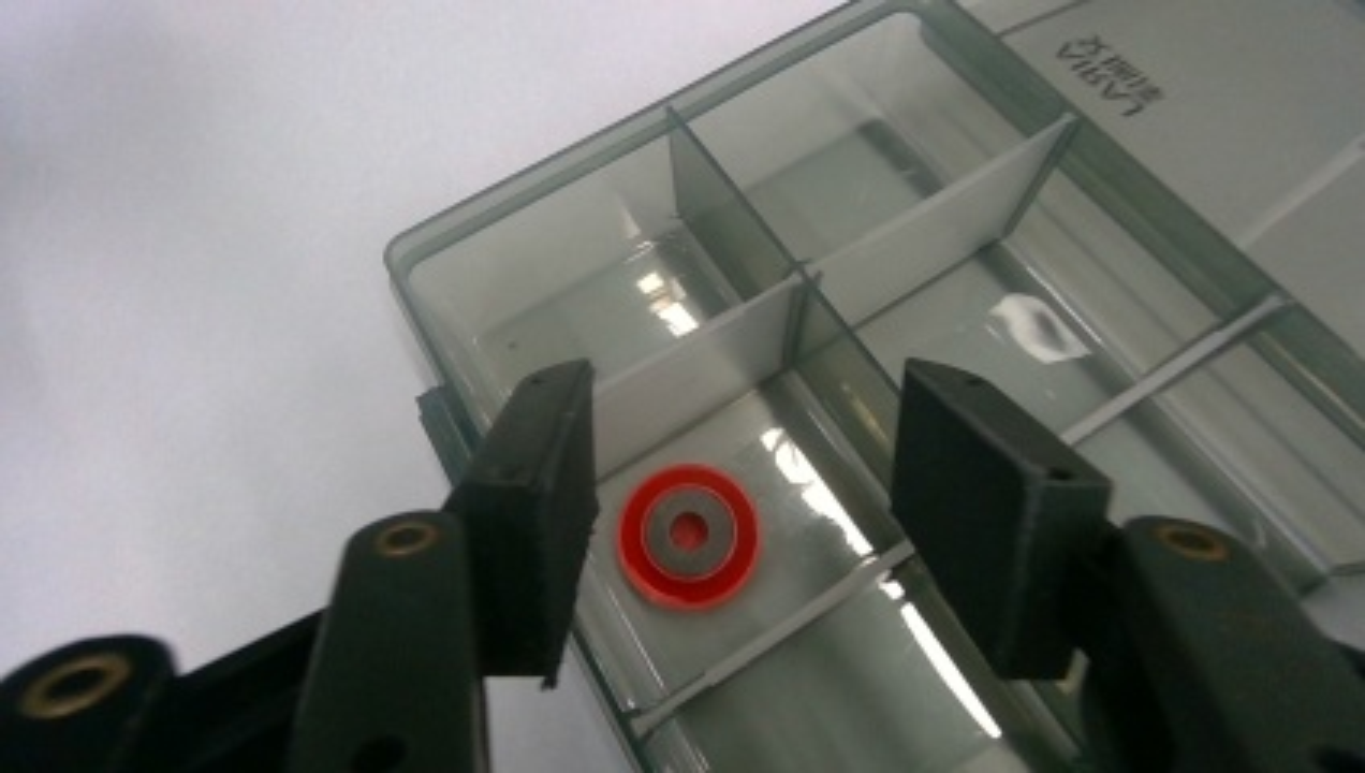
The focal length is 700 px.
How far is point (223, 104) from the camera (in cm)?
20.4
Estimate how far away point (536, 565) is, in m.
0.07
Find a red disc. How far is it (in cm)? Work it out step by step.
Position in the image: (684, 484)
Edge pixels: (688, 465), (688, 607)
Size in pixels = 607 - 465 = 142 px
Physical size: about 2.8 cm
Depth = focal length * physical size / size in pixels = 700 * 2.8 / 142 = 13.8 cm
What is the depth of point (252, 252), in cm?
18.4
